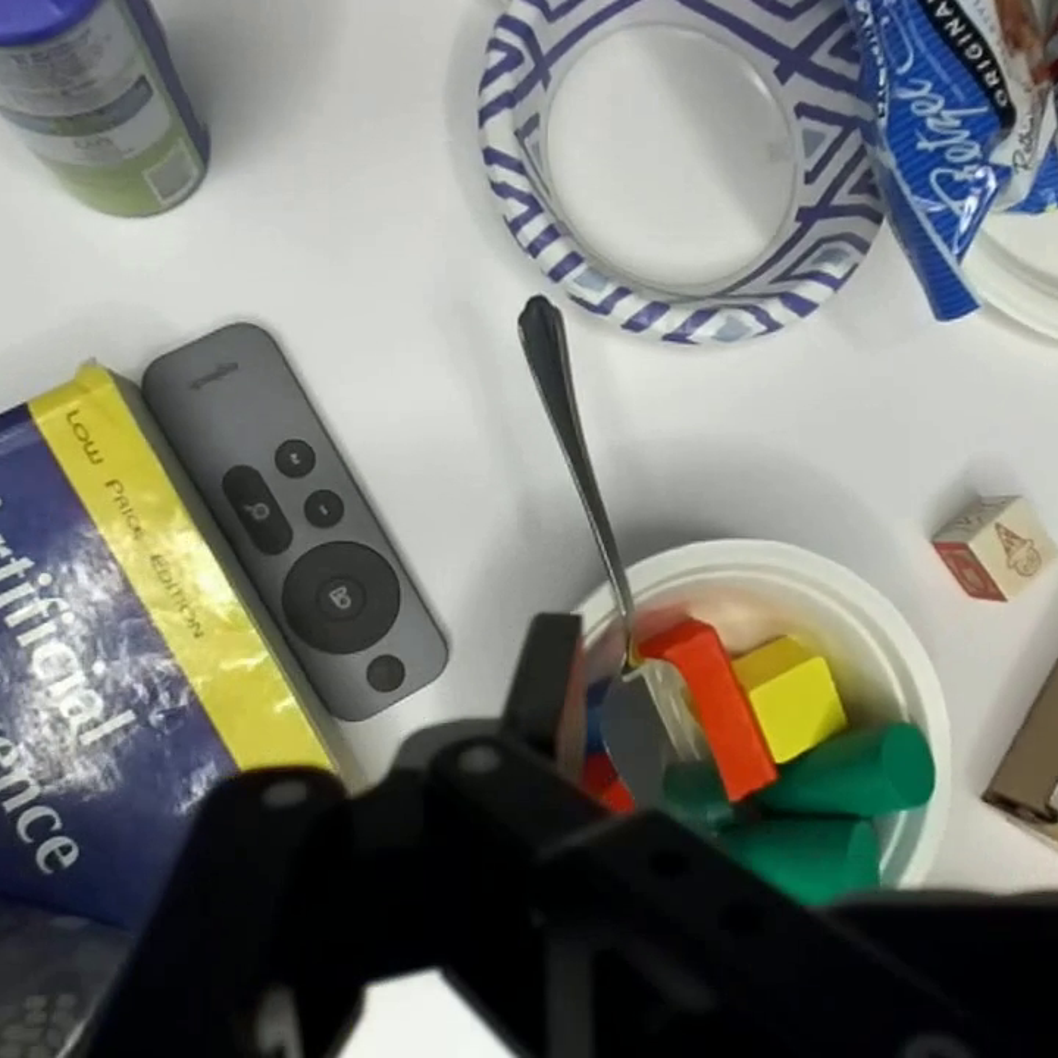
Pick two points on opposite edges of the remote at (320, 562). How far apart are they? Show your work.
Real span ≈ 13.8 cm
Endpoints: (194, 342), (399, 699)
Span in pixels = sqrt((399 - 194)^2 + (699 - 342)^2) = 412 px
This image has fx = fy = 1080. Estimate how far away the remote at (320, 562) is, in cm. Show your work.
Depth = focal length * real span / span in pixels = 1080 * 13.8 / 412 = 36.2 cm
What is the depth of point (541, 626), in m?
0.150
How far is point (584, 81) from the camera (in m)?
0.396
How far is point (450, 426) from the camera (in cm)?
38.5
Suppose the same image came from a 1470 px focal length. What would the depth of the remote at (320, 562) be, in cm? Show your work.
Depth = focal length * real span / span in pixels = 1470 * 13.8 / 412 = 49.2 cm
